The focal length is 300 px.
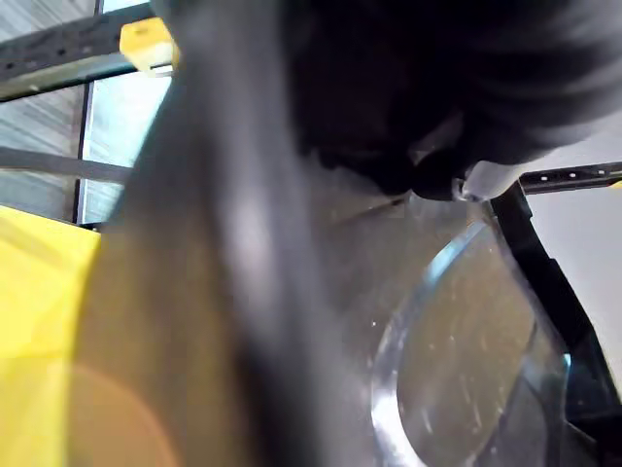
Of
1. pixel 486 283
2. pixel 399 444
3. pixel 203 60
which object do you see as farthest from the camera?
pixel 486 283

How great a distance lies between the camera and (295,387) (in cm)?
6.2

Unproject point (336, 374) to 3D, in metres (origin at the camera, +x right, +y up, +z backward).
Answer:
(0.004, -0.027, -0.068)

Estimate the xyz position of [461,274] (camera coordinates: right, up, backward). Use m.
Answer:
(0.046, -0.008, -0.099)

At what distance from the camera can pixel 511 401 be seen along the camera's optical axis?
0.10 metres

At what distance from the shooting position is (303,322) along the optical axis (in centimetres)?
6.4

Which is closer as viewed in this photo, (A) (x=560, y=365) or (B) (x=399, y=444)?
(B) (x=399, y=444)

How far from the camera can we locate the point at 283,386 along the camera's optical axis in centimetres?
6.1

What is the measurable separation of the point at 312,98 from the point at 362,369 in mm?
61

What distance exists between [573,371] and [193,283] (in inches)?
5.38

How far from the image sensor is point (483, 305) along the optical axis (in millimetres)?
101

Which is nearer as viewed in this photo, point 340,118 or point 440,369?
point 340,118

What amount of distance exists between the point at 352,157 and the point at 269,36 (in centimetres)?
2.9

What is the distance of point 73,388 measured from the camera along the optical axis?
65 mm

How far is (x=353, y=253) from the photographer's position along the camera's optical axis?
0.244 feet

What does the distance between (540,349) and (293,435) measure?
0.10m

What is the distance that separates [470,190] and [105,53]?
34.1 centimetres

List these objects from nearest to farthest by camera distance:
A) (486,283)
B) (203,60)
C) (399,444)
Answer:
(203,60), (399,444), (486,283)

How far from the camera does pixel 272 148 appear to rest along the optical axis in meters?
0.06

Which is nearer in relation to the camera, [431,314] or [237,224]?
[237,224]

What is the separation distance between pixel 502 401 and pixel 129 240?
0.12 metres

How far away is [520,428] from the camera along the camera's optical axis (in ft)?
0.32

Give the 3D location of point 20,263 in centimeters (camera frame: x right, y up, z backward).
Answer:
(-43.9, -1.8, -44.5)
